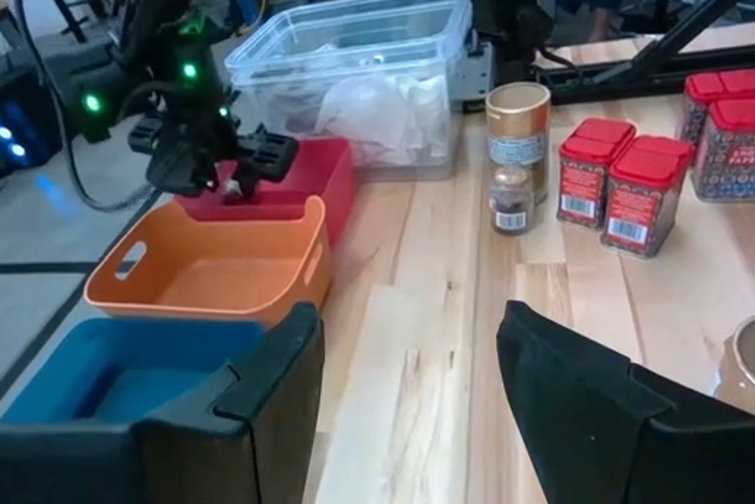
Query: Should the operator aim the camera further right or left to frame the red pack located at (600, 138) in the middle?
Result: right
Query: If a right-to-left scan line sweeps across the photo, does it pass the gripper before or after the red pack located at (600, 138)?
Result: after
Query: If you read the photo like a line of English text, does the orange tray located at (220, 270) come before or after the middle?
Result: before
